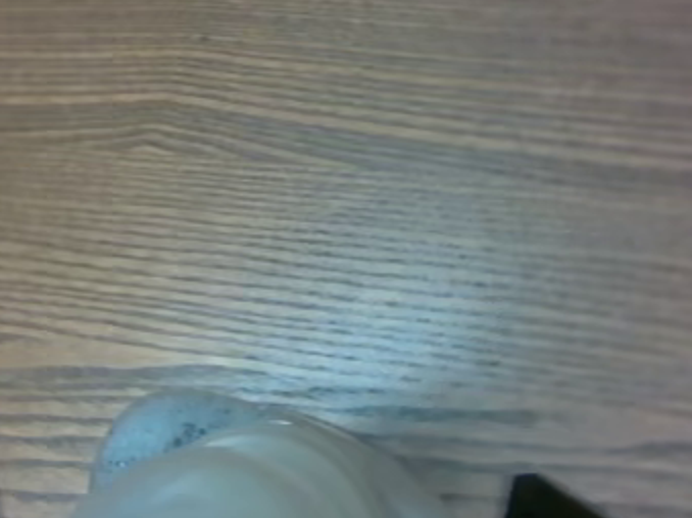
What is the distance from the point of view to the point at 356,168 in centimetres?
25.2

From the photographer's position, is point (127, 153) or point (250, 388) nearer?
point (250, 388)

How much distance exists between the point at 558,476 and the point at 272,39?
19.1 centimetres

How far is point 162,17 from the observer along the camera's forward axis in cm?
27.3

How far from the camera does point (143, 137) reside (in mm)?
258

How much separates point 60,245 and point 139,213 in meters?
0.034

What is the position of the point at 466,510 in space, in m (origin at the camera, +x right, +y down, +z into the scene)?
(0.038, 0.081, 0.220)

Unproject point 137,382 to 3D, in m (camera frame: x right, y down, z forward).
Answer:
(-0.076, 0.045, 0.232)

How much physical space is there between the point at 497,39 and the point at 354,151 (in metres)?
0.070

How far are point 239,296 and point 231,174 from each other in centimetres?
4.9

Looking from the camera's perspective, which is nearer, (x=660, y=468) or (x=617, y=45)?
(x=660, y=468)

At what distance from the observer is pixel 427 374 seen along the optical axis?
0.761 ft

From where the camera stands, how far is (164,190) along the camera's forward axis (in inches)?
9.90

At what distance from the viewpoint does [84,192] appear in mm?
252

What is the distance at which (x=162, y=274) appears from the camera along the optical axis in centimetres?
24.3

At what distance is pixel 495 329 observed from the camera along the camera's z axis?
23.6 cm

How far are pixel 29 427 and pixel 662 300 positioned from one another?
224mm

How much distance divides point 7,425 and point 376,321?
0.464ft

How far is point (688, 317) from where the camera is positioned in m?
0.236

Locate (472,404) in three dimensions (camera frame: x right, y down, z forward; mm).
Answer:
(41, 49, 229)
